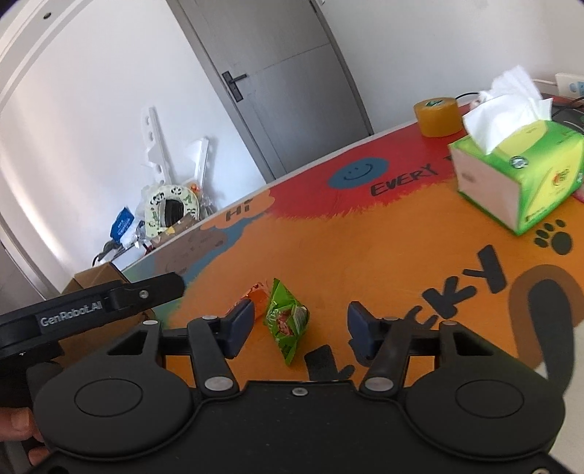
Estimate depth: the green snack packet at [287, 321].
16.1cm
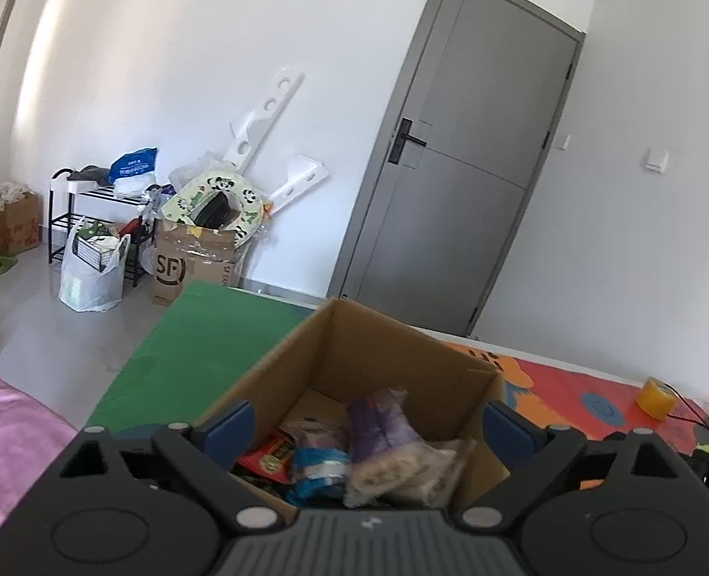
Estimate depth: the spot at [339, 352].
32.7cm
